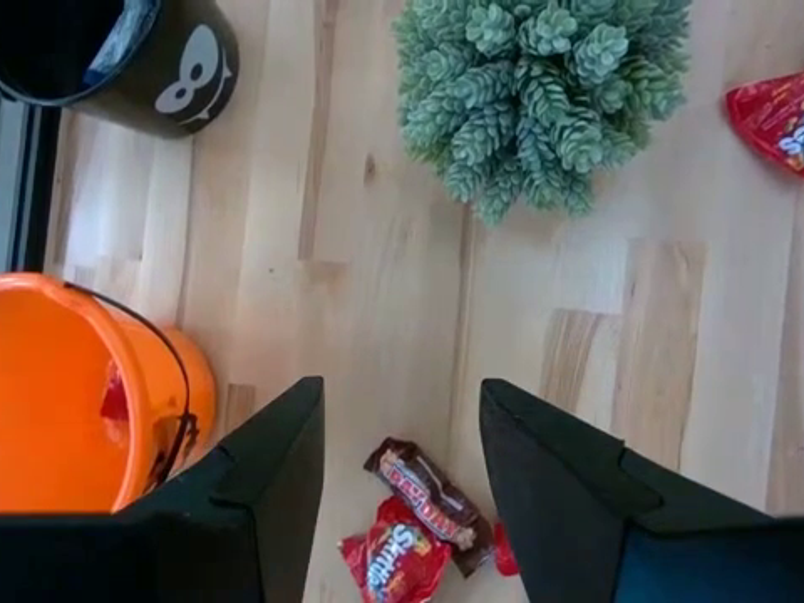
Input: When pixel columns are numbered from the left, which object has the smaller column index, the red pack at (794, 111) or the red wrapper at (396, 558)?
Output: The red wrapper
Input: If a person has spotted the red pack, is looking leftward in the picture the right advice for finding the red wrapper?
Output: Yes
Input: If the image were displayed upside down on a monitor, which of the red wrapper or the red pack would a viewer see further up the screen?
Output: The red wrapper
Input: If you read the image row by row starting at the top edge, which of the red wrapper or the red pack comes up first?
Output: The red pack
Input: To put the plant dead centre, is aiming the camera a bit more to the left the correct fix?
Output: No
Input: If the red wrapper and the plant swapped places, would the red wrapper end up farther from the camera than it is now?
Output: No
